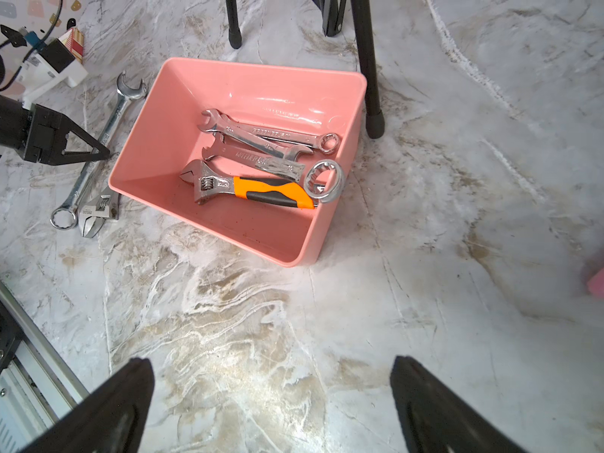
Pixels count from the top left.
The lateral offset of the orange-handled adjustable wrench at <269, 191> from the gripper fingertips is 8 millimetres left.
